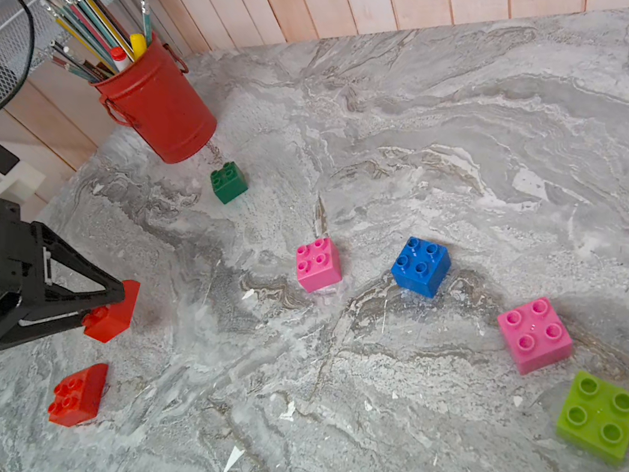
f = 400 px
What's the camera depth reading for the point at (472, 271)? 11.3 inches
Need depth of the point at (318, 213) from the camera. 16.0 inches
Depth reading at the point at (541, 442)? 7.9 inches
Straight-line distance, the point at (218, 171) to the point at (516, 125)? 12.5 inches
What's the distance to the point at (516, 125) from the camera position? 13.8 inches
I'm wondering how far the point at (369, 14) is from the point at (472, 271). 15.8 inches
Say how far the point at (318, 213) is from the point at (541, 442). 10.7 inches
